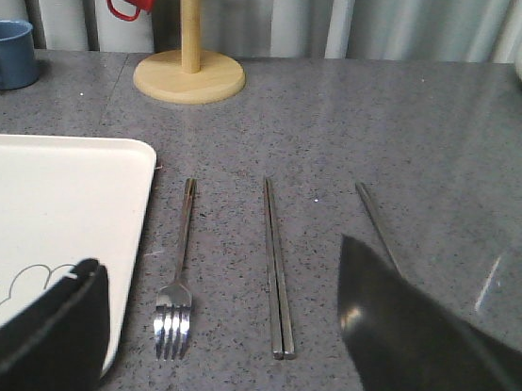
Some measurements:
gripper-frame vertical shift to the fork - 0.13 m down
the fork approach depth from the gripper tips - 0.16 m
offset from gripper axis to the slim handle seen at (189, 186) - 0.03 m left, then 0.10 m down
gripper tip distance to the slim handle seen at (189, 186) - 0.32 m
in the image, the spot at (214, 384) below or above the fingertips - below
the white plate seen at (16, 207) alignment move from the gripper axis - 0.18 m left, then 0.11 m down
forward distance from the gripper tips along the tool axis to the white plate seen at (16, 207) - 0.26 m
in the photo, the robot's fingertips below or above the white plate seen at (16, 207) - below
